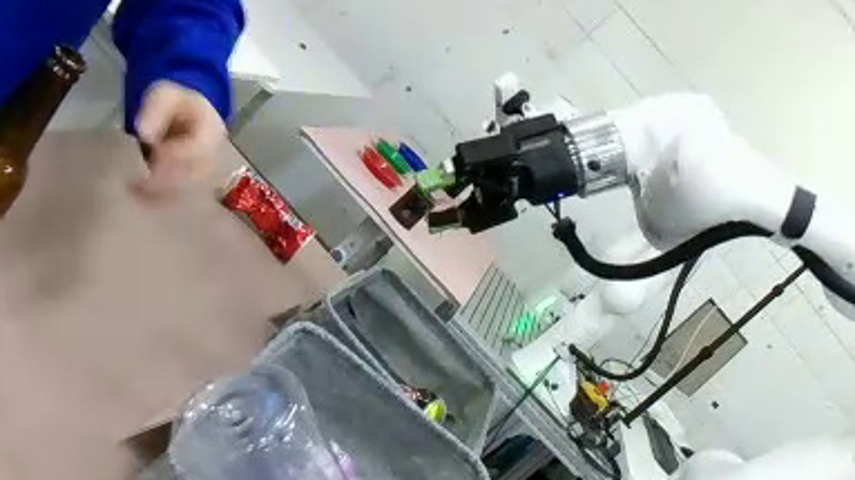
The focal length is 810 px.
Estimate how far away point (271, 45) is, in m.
2.06
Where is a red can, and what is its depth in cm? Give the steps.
Pixel: (266, 215)
Edge pixels: (234, 184), (301, 250)
Apparent size = sqrt((301 - 234)**2 + (250 - 184)**2) = 94 px
Real size ~ 11.7 cm
Depth = focal length * real size / apparent size = 810 * 11.7 / 94 = 100.8 cm
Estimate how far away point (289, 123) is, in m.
2.90
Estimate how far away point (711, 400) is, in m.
3.16
